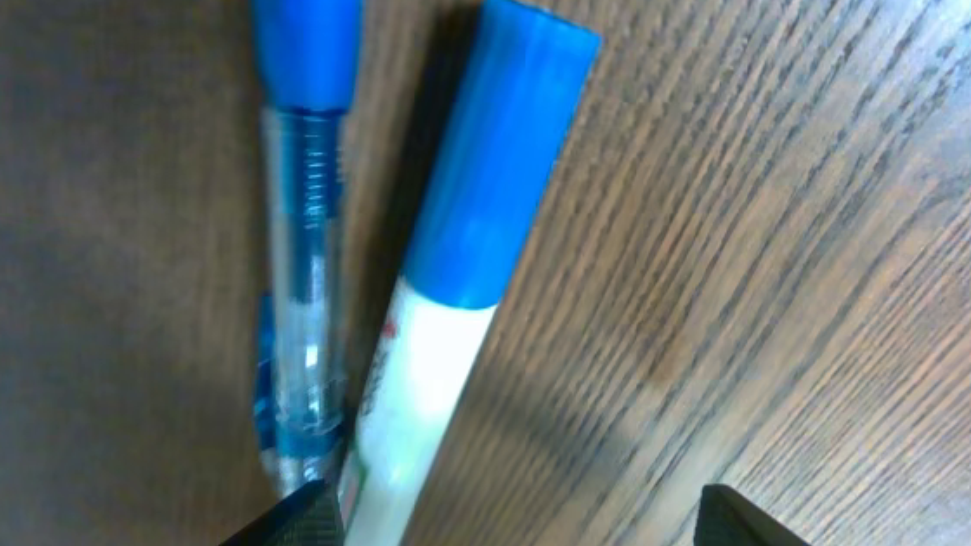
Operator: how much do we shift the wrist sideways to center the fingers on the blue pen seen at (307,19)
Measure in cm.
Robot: Left by 2.4 cm
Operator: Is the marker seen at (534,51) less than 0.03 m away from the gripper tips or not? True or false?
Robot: False
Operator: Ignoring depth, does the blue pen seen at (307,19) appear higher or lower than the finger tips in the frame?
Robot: Higher
